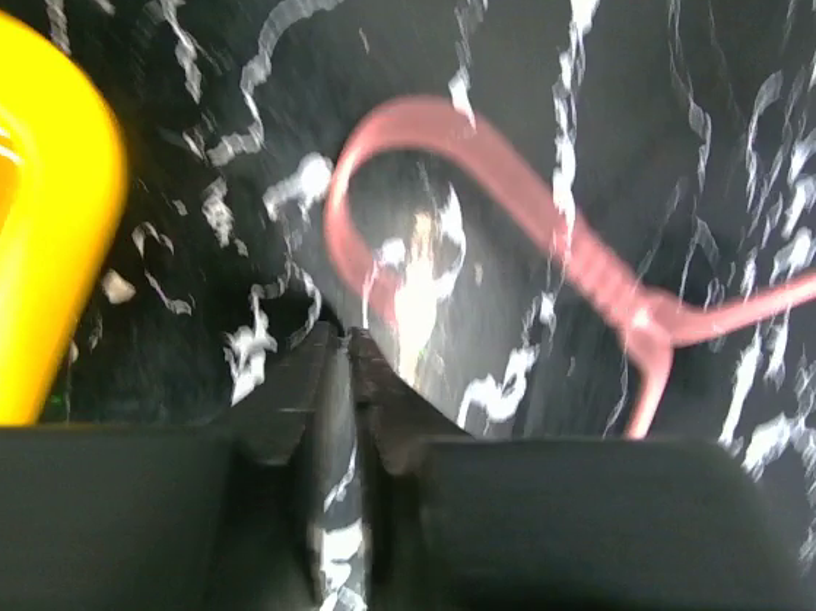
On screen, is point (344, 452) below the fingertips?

Yes.

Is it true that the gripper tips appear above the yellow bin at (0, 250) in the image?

No.

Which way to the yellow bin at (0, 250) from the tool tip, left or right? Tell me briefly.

Left, judging by the image.

